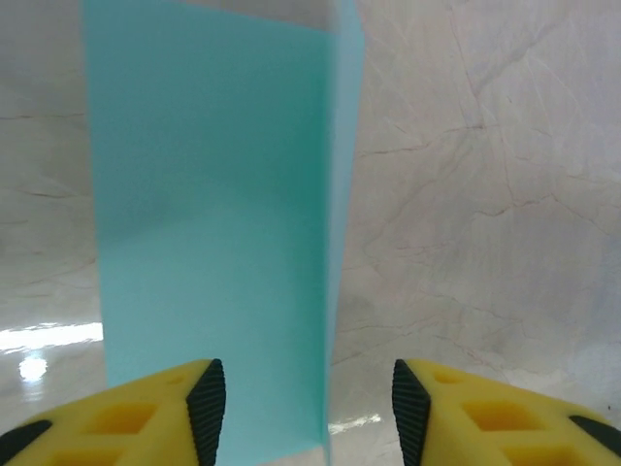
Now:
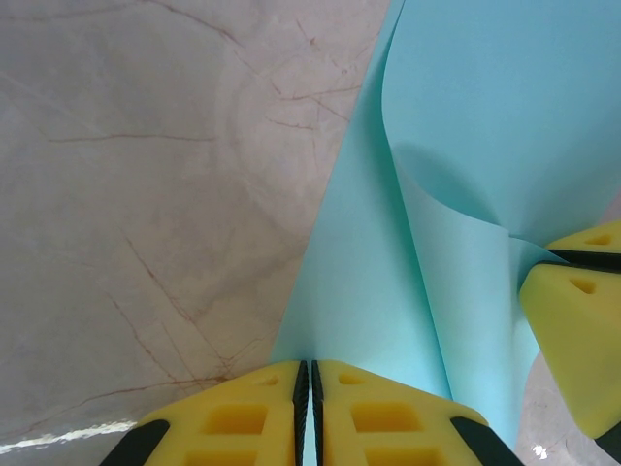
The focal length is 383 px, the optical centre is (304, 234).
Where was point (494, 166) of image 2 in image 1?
[205, 291]
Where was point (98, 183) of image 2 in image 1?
out of view
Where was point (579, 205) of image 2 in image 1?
[298, 302]
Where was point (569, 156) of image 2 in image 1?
[273, 275]
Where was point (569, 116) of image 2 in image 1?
[261, 253]
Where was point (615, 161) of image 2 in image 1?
[319, 271]
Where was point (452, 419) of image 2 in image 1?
on the gripper
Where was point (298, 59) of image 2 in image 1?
[32, 263]
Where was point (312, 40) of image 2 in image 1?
[39, 252]
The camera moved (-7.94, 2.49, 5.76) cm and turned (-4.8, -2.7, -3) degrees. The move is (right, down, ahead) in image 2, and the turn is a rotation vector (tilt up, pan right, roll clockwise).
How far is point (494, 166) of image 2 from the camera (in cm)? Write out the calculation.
In image 1: (205, 291)
Lens distortion: small
Corrected for the turn = (205, 291) rotated by (4.8, 2.7, 3) degrees = (223, 253)
Disparity in x = 223 - 494 = -271 px
Pixels from centre = 223 - 304 = -81 px
Depth = (focal length * move right - pixels from centre * move ahead) / disparity = (383 * (-7.94) - (-81) * 5.76) / (-271) = (-3041.02 - (-466.56)) / (-271) = -2574.46 / (-271) = 9.5 cm
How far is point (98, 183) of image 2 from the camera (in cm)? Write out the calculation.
In image 1: out of view, so can't triangulate
Depth ≈ 6.0 cm
